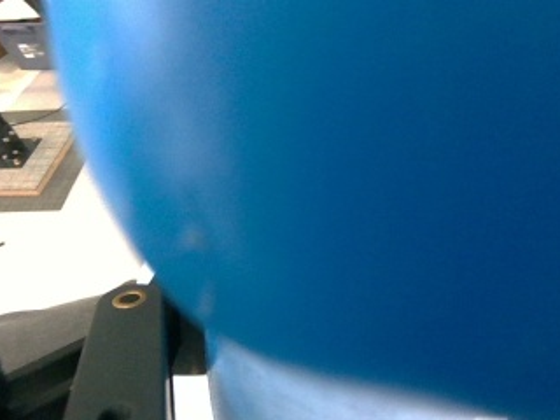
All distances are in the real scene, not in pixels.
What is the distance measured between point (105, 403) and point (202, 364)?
0.110ft

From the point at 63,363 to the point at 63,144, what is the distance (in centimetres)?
186.8

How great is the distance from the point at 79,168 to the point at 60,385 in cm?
169.1

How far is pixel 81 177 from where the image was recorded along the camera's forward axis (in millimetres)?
1517

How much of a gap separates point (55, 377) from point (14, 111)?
93.38 inches

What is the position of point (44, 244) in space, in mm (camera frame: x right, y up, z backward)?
(-797, -116, -1289)

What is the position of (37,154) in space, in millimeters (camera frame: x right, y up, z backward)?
(-1038, 236, -1628)

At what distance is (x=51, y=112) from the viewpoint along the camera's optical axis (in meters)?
1.909

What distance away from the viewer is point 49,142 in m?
1.684

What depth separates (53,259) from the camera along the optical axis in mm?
1241

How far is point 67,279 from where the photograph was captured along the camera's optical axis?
1.189m

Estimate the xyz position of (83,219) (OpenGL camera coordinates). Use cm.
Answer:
(-70.4, -3.4, -136.3)

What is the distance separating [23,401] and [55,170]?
1735 millimetres

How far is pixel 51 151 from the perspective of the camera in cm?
163.8

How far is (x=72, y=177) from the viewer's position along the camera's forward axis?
1.518 m

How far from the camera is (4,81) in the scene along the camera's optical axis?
7.249 feet

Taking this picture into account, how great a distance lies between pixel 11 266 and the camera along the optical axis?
4.035 feet
